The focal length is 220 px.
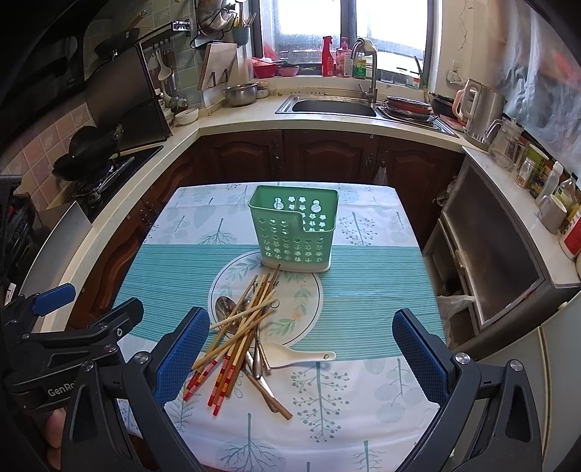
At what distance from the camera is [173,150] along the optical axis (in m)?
0.596

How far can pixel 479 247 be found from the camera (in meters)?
0.578

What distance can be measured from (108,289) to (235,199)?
0.404 meters

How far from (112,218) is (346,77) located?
120.0cm

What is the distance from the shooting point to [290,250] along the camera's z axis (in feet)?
1.212

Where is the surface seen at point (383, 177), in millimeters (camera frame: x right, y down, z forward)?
(330, -290, 800)

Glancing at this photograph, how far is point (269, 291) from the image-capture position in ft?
1.212

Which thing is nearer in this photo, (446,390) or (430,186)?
(446,390)

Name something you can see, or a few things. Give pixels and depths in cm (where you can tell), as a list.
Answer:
- kettle (477, 105)
- glass jug (504, 145)
- leaf-printed cloth (363, 290): 36.9 cm
- pale countertop (217, 125): 70.6 cm
- black wok (86, 153)
- cutting board (217, 65): 69.9 cm

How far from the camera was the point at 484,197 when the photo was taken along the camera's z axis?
0.539 meters

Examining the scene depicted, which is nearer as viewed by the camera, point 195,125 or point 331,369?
point 331,369

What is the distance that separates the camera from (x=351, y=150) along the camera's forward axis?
74.5 cm

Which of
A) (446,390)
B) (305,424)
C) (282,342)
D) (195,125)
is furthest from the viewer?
(195,125)

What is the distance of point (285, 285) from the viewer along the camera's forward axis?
381 millimetres

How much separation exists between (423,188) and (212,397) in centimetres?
95.7

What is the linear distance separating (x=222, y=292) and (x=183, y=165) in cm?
55.9

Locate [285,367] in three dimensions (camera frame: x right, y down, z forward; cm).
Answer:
(-1.7, 16.3, 29.2)

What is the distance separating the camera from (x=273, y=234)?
352mm
